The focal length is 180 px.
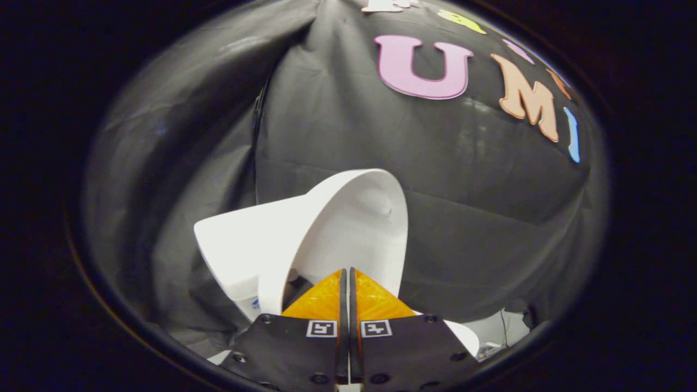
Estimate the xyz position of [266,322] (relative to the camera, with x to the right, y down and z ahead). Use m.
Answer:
(-0.043, 0.068, 0.061)

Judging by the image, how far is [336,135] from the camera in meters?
0.480

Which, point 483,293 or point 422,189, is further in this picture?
point 483,293

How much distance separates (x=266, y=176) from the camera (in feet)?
1.843

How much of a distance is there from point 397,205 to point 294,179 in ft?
1.202

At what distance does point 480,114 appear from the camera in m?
0.332

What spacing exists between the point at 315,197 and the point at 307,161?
1.375 feet

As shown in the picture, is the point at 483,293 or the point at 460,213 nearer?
the point at 460,213

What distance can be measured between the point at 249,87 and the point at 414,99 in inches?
20.05

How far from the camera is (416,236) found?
50.5cm

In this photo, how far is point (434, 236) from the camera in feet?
1.606

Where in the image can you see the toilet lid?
(359, 228)

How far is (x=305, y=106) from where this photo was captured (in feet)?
1.518

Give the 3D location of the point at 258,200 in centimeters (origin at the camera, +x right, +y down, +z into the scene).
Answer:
(-35.2, -1.3, 60.0)

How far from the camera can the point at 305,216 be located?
12.4 centimetres

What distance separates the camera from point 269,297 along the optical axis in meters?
0.098

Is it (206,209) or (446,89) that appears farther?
(206,209)

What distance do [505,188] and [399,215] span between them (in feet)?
1.211
